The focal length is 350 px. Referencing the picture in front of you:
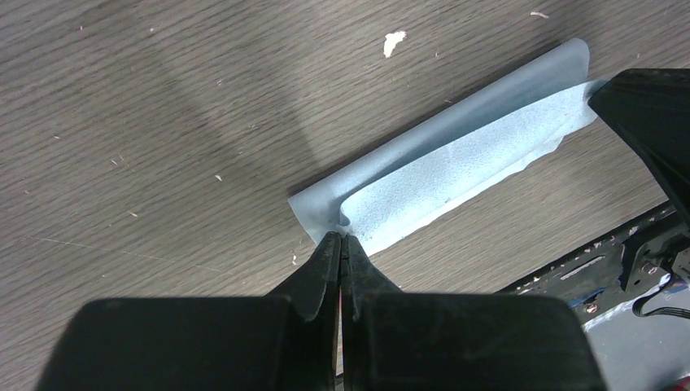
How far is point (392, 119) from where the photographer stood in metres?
0.15

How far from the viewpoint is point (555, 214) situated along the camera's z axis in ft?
0.72

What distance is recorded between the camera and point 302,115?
0.435ft

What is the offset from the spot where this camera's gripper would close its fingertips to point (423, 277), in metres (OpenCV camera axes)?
(0.050, 0.030, 0.062)

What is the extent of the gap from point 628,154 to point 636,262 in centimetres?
11.5

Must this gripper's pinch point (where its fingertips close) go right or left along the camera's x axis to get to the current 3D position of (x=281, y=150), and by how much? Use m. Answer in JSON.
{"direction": "left", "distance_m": 0.022}

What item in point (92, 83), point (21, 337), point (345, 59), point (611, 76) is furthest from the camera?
point (611, 76)

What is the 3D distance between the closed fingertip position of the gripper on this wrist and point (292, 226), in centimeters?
2.4

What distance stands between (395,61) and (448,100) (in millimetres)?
32

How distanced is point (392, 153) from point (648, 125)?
88 millimetres

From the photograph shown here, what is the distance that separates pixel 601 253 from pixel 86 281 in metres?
0.33

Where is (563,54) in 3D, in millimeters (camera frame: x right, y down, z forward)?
(95, -62, 151)

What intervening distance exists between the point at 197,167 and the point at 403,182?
0.263 feet

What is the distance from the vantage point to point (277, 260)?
0.17 meters

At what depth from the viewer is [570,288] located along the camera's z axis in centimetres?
28.1

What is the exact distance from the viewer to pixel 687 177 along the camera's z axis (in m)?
0.12

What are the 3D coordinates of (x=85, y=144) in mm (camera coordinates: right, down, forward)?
(-86, -18, 115)

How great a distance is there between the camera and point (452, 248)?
206 millimetres

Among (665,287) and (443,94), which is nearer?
(443,94)

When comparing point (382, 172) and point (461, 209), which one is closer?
point (382, 172)

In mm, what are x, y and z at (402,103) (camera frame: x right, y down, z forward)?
(24, -39, 143)

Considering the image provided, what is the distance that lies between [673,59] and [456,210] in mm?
134

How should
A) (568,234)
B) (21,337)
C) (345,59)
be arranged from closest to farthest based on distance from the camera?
(345,59), (21,337), (568,234)

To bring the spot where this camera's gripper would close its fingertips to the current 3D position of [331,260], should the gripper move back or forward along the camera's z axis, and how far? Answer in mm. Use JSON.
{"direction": "back", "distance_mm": 40}

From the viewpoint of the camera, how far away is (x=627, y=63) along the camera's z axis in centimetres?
17.1

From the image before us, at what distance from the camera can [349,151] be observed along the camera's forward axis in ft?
0.49

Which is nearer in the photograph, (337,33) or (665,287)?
(337,33)
